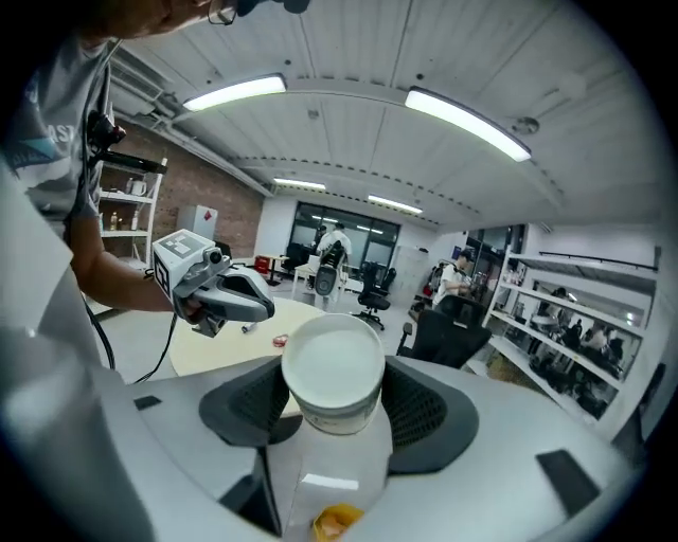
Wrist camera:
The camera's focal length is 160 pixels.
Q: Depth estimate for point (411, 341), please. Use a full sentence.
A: Looking through the camera, point (411, 341) is about 2.693m away.
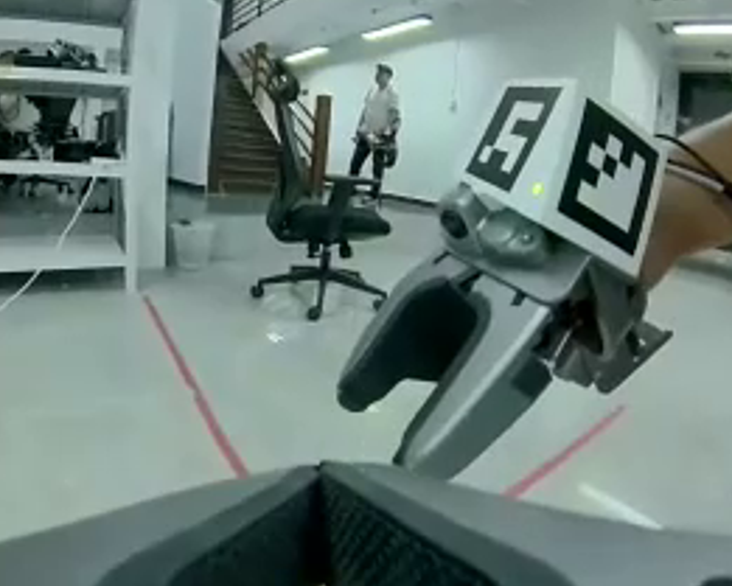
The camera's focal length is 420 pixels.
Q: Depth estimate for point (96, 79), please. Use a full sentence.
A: Looking through the camera, point (96, 79) is about 1.595m away.
